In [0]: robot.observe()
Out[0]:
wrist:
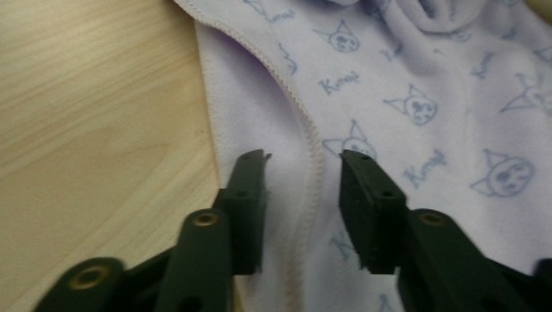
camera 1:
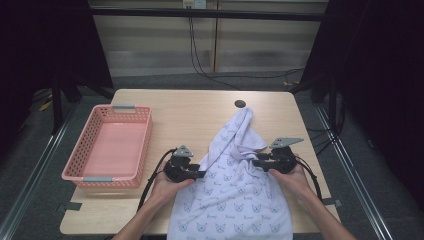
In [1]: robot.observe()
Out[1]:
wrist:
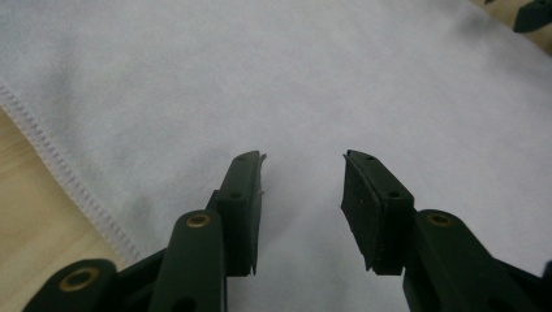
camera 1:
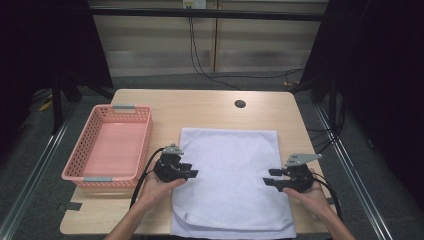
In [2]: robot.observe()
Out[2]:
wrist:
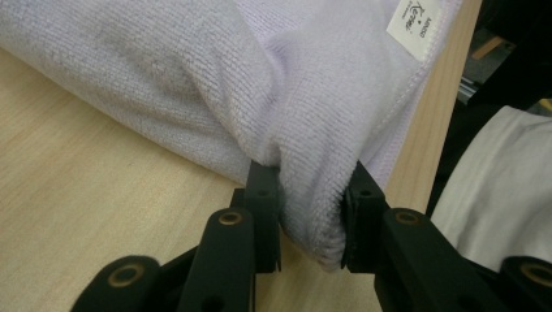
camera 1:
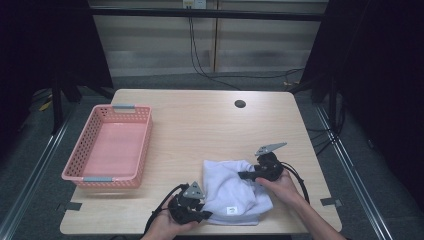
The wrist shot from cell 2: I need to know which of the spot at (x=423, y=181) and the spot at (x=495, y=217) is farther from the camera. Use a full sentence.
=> Of the spot at (x=423, y=181) and the spot at (x=495, y=217), the one with the larger depth is the spot at (x=495, y=217).
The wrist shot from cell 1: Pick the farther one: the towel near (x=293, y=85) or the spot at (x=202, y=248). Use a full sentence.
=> Between the towel near (x=293, y=85) and the spot at (x=202, y=248), the object deeper in the scene is the towel near (x=293, y=85).
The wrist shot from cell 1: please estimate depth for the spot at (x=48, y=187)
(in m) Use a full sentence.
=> In camera coordinates, the spot at (x=48, y=187) has a depth of 0.115 meters.
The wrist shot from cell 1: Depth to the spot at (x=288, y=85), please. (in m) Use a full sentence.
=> The estimated depth of the spot at (x=288, y=85) from the camera is 0.170 meters.
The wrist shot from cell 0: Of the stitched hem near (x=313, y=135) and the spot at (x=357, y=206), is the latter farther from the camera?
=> No.
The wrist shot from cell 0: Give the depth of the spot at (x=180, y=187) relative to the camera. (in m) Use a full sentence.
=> The distance between the lens and the spot at (x=180, y=187) is 0.112 meters.
